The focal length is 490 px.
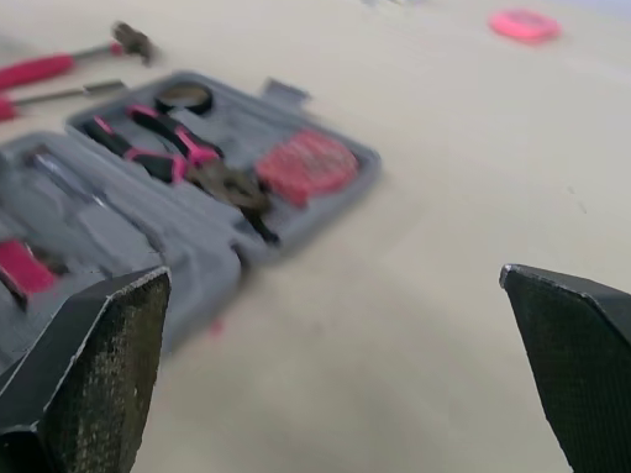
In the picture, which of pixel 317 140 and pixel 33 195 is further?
pixel 317 140

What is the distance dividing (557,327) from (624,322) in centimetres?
1.4

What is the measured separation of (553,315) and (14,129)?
388mm

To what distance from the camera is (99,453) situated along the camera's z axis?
63 mm

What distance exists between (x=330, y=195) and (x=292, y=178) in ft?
0.084

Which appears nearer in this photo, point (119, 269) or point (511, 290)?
point (511, 290)

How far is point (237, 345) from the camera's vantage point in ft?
0.702

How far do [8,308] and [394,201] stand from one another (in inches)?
8.42

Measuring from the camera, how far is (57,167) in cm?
29.9

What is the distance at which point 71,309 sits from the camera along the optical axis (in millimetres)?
67

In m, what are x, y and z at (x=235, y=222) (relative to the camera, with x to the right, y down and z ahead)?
(-0.044, -0.007, 0.262)

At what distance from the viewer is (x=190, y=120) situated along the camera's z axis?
347 mm

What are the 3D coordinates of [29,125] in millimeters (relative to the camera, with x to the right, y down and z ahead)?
(-217, -84, 355)

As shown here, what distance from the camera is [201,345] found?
0.213 m

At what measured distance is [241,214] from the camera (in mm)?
267

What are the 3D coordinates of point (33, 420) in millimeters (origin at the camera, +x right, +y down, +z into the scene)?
(-32, 21, 52)

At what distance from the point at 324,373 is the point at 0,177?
0.239 m

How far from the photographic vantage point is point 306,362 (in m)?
0.210

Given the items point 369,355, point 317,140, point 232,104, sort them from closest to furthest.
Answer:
point 369,355
point 317,140
point 232,104

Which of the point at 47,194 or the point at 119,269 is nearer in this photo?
the point at 119,269

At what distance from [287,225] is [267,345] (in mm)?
77

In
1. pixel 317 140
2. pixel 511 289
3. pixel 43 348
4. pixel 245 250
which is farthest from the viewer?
pixel 317 140

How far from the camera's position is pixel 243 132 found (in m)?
0.347
